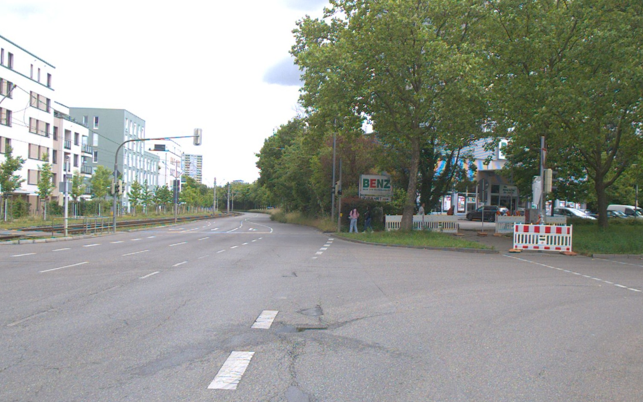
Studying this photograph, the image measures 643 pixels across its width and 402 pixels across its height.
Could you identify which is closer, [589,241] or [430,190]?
[589,241]

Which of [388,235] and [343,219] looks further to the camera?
[343,219]

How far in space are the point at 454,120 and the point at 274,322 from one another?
97.1 feet

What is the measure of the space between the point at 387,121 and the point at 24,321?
1216 inches

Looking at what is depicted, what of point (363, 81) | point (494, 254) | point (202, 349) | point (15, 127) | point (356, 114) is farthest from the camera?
point (15, 127)

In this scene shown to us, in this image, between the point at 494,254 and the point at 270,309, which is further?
the point at 494,254

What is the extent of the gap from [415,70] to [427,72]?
40.2 inches

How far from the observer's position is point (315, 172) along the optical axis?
165 feet

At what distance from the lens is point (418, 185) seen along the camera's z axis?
43.6 m

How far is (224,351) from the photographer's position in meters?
7.11

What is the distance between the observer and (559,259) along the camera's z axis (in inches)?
907

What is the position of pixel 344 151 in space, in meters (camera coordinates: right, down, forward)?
(1.62, -3.29, 48.29)

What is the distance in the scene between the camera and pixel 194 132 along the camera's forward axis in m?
43.3

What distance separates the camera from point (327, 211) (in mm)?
52372

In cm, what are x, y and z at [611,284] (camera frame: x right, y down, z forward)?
(640, 175, 1526)

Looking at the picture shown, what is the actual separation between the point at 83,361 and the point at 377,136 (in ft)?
127

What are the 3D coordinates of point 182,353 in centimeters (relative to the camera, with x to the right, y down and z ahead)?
(-142, 149, 704)

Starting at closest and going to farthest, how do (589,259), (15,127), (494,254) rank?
1. (589,259)
2. (494,254)
3. (15,127)

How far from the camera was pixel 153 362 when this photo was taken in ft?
21.5

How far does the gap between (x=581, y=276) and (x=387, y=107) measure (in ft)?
83.7

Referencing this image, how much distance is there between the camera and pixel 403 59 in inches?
1276

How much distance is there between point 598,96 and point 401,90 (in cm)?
1200

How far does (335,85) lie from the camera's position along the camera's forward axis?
106ft
